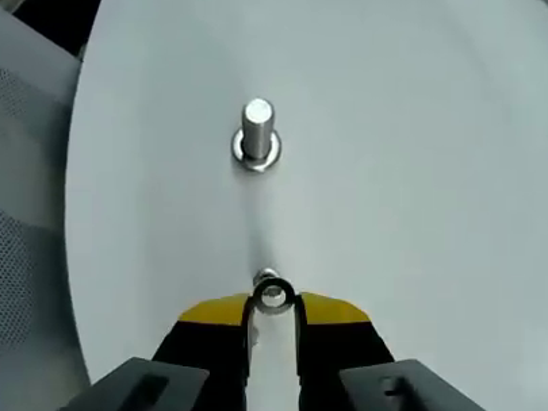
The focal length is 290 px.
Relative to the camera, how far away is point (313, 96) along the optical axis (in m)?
0.242

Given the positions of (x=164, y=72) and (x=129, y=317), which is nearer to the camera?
(x=129, y=317)

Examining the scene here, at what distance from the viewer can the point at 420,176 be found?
0.234 meters

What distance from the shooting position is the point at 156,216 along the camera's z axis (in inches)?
8.15

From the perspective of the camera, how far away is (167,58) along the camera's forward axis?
0.786ft

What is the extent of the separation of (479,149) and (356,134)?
0.502 ft

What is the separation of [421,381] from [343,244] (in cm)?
16.5

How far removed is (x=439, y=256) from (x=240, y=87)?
0.763 ft

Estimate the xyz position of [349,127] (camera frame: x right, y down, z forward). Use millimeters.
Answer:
(67, -67, 238)

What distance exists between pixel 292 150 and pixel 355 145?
0.055 m

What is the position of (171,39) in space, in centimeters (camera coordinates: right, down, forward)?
(-10.6, -16.9, 24.6)

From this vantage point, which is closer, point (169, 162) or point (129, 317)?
point (129, 317)

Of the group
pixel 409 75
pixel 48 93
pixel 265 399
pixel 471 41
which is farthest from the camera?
pixel 471 41

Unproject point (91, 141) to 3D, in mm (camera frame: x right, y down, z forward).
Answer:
(-164, -54, 215)

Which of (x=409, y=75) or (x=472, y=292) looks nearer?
(x=472, y=292)

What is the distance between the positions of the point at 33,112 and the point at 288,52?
26.3cm

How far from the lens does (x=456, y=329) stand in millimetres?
207

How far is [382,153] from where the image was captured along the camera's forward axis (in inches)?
9.28

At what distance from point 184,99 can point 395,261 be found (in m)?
0.226

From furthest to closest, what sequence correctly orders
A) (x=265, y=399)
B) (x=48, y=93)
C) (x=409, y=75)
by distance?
(x=409, y=75)
(x=48, y=93)
(x=265, y=399)

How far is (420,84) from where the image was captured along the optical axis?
0.259 m

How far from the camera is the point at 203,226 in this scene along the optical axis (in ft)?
0.687

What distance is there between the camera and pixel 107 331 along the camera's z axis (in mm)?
183
